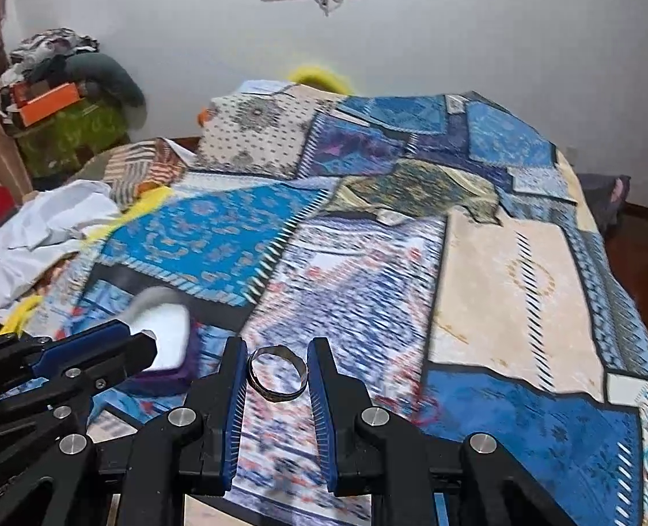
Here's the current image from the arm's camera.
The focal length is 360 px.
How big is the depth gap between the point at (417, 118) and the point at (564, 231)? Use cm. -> 38.4
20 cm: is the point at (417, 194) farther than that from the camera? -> yes
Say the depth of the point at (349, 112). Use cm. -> 73.3
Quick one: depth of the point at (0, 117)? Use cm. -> 107.6
